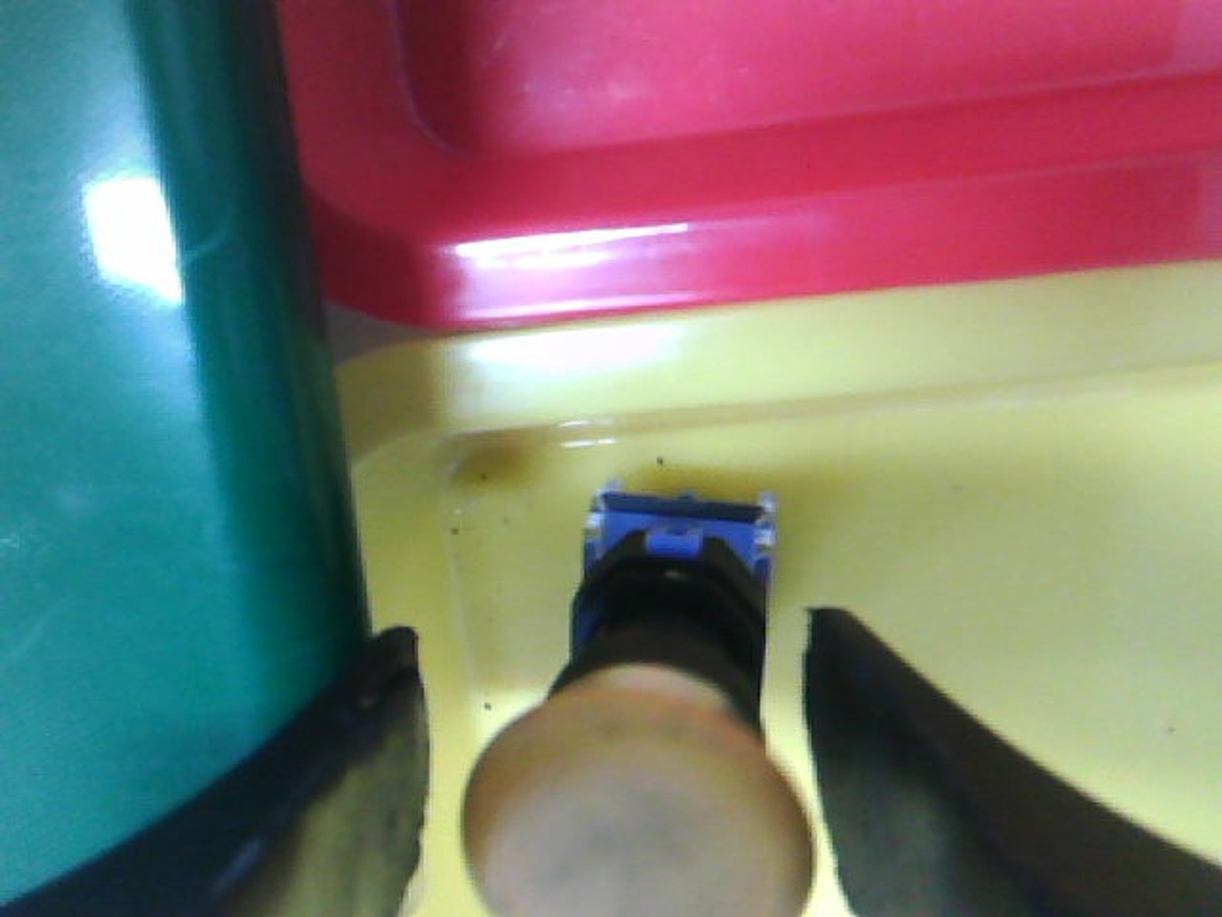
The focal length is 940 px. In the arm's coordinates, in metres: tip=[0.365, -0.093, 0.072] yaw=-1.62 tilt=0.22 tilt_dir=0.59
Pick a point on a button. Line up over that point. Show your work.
Button: at (659, 765)
Where the gripper would land: (629, 694)
Offset right in the picture ≈ 0.005 m
Offset up in the picture ≈ 0.001 m
Picture right, in the arm's axes = (cos(yaw), sin(yaw)) = (cos(-1.62), sin(-1.62)) = (-0.049, -0.999)
Picture up, in the arm's axes = (-sin(yaw), cos(yaw)) = (0.999, -0.049)
Move = offset right × picture right + offset up × picture up = 0.005 × (-0.049, -0.999) + 0.001 × (0.999, -0.049) = (0.001, -0.005) m
Goal = tip + move = (0.365, -0.093) + (0.001, -0.005) = (0.366, -0.098) m
Distance to move = √(0.001² + (-0.005)²) = 0.005 m
Already lined up (within 0.02 m)? 0.005 < 0.02, so yes
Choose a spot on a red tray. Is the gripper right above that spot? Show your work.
Red tray: at (764, 172)
Where the gripper would land: (629, 694)
Offset right in the picture ≈ 0.017 m
Offset up in the picture ≈ 0.065 m
Picture right, in the arm's axes = (cos(yaw), sin(yaw)) = (cos(-1.62), sin(-1.62)) = (-0.049, -0.999)
Picture up, in the arm's axes = (-sin(yaw), cos(yaw)) = (0.999, -0.049)
Move = offset right × picture right + offset up × picture up = 0.017 × (-0.049, -0.999) + 0.065 × (0.999, -0.049) = (0.064, -0.020) m
Goal = tip + move = (0.365, -0.093) + (0.064, -0.020) = (0.429, -0.113) m
Distance to move = √(0.064² + (-0.020)²) = 0.067 m
Lined up (within 0.02 m)? 0.067 ≥ 0.02, so no
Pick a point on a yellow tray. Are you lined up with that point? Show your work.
Yellow tray: at (993, 518)
Where the gripper would land: (629, 694)
Offset right in the picture ≈ 0.057 m
Offset up in the picture ≈ 0.006 m
Picture right, in the arm's axes = (cos(yaw), sin(yaw)) = (cos(-1.62), sin(-1.62)) = (-0.049, -0.999)
Picture up, in the arm's axes = (-sin(yaw), cos(yaw)) = (0.999, -0.049)
Move = offset right × picture right + offset up × picture up = 0.057 × (-0.049, -0.999) + 0.006 × (0.999, -0.049) = (0.003, -0.057) m
Goal = tip + move = (0.365, -0.093) + (0.003, -0.057) = (0.368, -0.150) m
Distance to move = √(0.003² + (-0.057)²) = 0.057 m
Lined up (within 0.02 m)? 0.057 ≥ 0.02, so no
